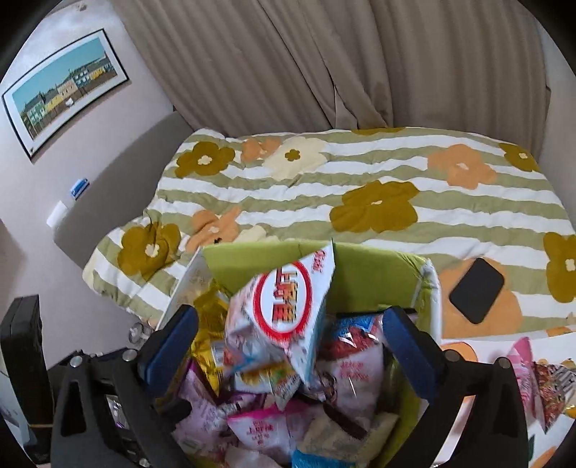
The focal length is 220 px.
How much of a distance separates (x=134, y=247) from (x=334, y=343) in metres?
0.826

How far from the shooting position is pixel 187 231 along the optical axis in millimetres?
768

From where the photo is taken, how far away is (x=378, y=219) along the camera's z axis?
580mm

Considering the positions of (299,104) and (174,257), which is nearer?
(174,257)

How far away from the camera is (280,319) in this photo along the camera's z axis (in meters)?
0.145

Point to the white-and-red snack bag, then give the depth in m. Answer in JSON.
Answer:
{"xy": [288, 306], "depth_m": 0.151}

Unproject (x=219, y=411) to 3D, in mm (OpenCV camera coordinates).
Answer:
(-71, 169, 170)

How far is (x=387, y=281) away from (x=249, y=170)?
2.883 feet

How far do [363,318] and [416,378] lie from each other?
0.124 metres

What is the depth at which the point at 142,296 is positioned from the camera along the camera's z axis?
0.659 meters

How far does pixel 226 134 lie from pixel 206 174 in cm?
52.5

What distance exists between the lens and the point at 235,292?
0.275m

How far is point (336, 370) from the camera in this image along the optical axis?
161mm

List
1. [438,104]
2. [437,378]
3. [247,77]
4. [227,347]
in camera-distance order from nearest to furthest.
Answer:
[437,378] < [227,347] < [438,104] < [247,77]

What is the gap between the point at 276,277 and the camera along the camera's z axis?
0.170 m

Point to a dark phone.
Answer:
[477, 290]

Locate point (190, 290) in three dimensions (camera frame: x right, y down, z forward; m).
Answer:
(-0.116, 0.052, 0.239)

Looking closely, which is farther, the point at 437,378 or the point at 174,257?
the point at 174,257

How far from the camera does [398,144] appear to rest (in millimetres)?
744
